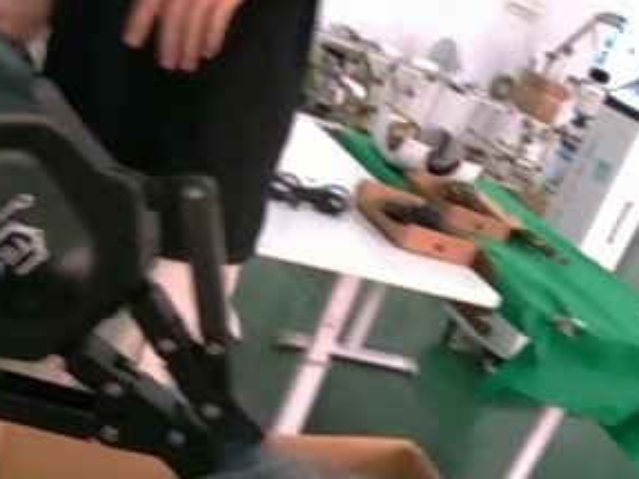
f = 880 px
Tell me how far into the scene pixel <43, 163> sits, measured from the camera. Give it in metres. About 0.285 m
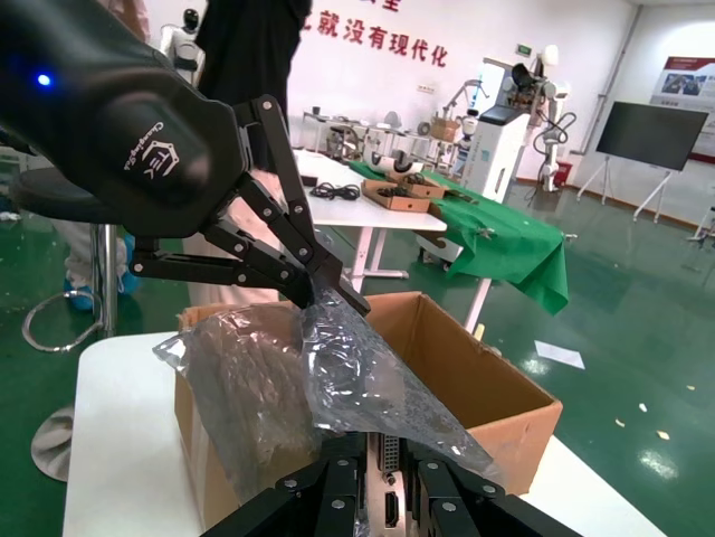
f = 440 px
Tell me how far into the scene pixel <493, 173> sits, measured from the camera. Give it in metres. About 3.027 m
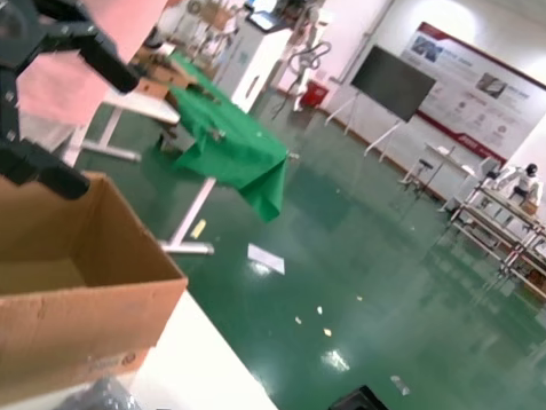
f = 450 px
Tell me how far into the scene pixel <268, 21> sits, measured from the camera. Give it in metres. About 3.220 m
